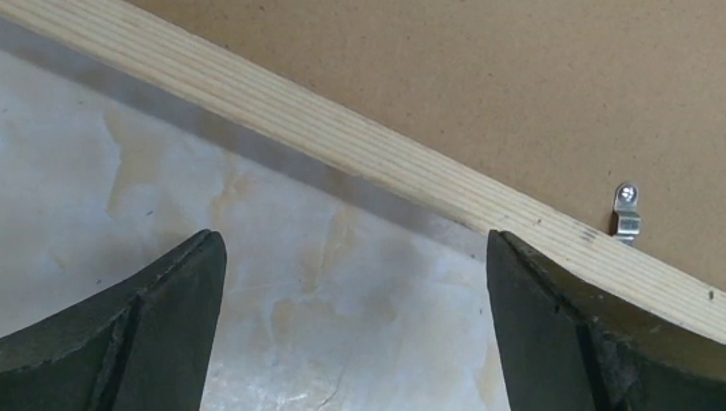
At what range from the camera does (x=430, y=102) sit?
0.539 ft

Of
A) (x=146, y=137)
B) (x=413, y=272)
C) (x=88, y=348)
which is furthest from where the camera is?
(x=413, y=272)

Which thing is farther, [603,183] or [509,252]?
[603,183]

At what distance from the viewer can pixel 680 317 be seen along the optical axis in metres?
0.182

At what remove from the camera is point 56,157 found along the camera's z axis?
151 mm

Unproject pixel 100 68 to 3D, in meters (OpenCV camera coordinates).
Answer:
(-0.069, -0.036, 0.149)

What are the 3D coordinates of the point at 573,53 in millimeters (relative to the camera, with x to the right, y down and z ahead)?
(64, -46, 175)

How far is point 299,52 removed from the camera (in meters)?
0.153

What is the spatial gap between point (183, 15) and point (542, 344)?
11.3 centimetres

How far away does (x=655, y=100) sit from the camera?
184 mm

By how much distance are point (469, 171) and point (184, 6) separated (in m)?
0.086

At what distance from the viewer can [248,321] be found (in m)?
0.170

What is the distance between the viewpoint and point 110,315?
9.2 cm

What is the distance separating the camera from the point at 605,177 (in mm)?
181

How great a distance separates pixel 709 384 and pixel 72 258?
0.488 feet

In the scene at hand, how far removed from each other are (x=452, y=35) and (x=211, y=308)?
0.323 feet

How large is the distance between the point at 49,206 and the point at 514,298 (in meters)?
0.120

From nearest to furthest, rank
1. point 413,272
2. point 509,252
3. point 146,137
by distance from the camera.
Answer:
point 509,252, point 146,137, point 413,272

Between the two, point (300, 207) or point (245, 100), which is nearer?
point (245, 100)

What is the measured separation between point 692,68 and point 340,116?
11.9 cm

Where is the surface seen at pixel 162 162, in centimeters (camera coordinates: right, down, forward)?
(-5.4, -1.2, 15.7)

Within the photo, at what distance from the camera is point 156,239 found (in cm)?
16.0
